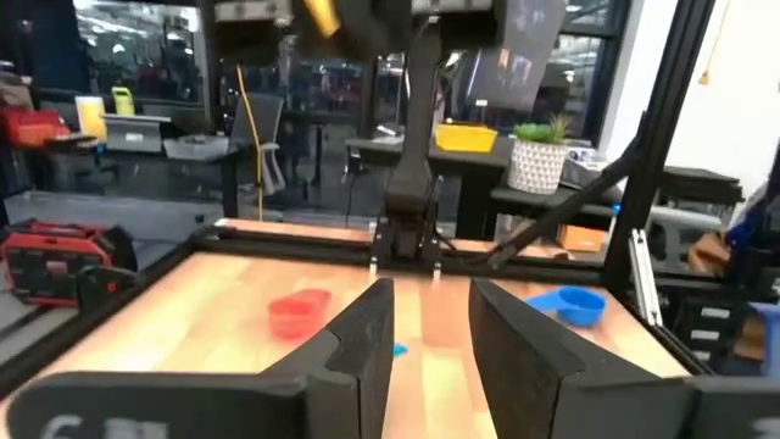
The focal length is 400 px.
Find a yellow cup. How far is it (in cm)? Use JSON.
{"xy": [90, 107], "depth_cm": 188.1}
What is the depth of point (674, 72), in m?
0.567
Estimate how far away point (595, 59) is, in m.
3.300
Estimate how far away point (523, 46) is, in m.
1.095
